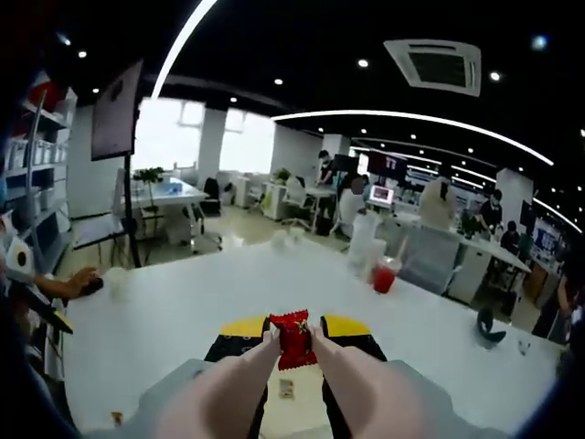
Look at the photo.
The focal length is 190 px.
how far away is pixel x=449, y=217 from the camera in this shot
160.5 cm.
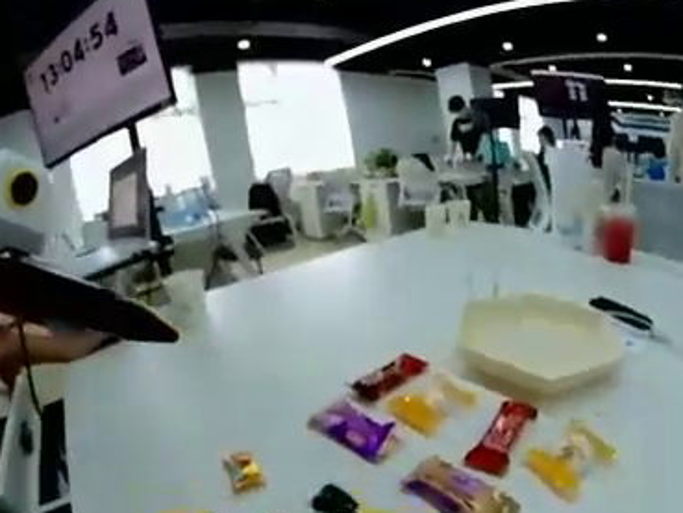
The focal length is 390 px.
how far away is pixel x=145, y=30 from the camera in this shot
64.3 cm.
